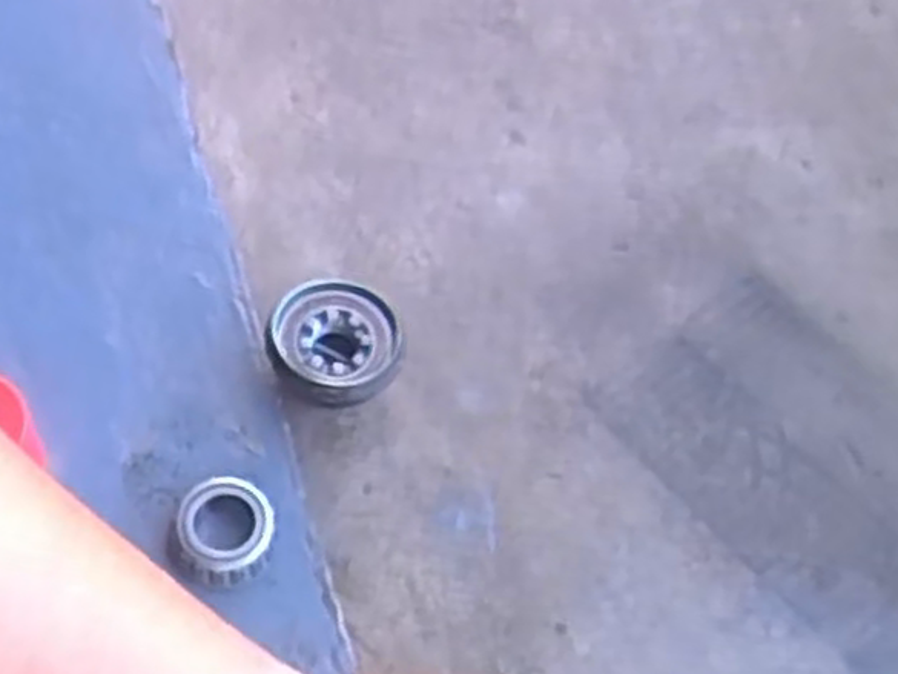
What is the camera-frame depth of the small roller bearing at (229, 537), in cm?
55.9
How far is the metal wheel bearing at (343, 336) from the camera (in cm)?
60.9
